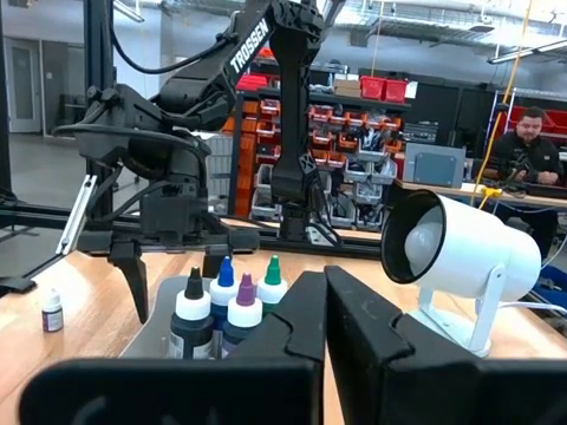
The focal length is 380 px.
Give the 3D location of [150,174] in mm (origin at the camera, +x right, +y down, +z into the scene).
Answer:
(-135, -39, 391)

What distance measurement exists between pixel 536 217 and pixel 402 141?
1348mm

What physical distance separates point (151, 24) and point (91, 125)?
507.3 cm

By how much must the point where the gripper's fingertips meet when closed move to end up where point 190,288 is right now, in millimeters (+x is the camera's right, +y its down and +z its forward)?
(-85, 41, 193)

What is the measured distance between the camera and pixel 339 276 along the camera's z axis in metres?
0.096

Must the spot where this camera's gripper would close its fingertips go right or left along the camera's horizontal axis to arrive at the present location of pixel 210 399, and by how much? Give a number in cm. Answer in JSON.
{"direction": "left", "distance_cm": 1.8}

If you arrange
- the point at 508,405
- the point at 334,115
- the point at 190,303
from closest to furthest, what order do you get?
1. the point at 508,405
2. the point at 190,303
3. the point at 334,115

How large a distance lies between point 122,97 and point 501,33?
5245 mm

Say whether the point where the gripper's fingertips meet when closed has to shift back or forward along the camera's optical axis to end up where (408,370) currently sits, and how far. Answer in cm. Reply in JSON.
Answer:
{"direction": "back", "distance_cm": 5.6}

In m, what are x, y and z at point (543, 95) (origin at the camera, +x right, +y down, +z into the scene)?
(3.086, -1.391, 4.472)

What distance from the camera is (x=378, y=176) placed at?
2.188 meters

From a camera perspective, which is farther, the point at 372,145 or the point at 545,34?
the point at 545,34

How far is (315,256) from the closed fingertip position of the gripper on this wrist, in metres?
0.601

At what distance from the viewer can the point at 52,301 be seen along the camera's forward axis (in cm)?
40.0

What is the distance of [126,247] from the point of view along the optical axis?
0.385 meters

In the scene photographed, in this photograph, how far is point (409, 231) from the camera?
1.540 ft

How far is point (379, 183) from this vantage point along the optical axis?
2213 mm

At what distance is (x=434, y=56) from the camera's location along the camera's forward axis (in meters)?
4.582

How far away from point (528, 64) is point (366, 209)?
152.49 inches

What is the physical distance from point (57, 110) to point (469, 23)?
4971mm

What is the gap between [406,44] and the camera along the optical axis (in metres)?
4.601

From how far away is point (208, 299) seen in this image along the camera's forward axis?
12.11 inches

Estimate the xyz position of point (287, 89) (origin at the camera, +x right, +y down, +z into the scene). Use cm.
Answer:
(0.7, -20.0, 62.1)

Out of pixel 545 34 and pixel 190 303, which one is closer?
pixel 190 303

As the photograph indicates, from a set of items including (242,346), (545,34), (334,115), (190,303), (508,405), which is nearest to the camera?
(508,405)

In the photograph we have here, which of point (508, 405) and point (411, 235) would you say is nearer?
point (508, 405)

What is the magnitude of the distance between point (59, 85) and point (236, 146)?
10.849ft
